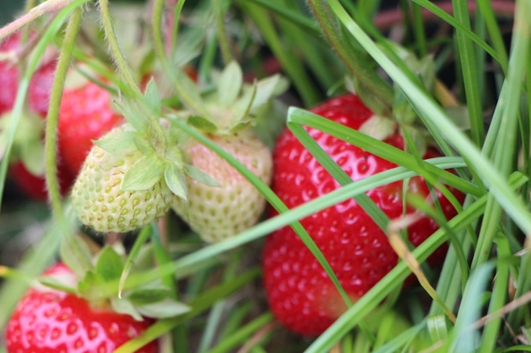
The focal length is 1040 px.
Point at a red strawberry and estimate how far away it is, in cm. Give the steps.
Location: (335, 225)
Edges: (303, 334), (366, 109)
Apparent size = sqrt((366 - 303)**2 + (334 - 109)**2) = 234 px
Real size ~ 3.9 cm
Distance from the camera = focal length * real size / apparent size = 1040 * 3.9 / 234 = 17.3 cm
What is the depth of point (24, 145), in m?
0.199
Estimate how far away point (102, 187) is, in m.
0.156
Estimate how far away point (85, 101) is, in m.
0.193
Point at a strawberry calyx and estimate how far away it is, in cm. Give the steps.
Location: (235, 101)
Edges: (190, 124), (283, 77)
Apparent size = sqrt((283 - 190)**2 + (124 - 77)**2) = 104 px
Real size ~ 1.8 cm
Distance from the camera = focal length * real size / apparent size = 1040 * 1.8 / 104 = 18.0 cm
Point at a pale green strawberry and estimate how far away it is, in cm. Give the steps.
Location: (230, 189)
Edges: (203, 239), (248, 128)
Apparent size = sqrt((248 - 203)**2 + (239 - 128)**2) = 120 px
Real size ~ 2.0 cm
Distance from the camera = focal length * real size / apparent size = 1040 * 2.0 / 120 = 17.3 cm
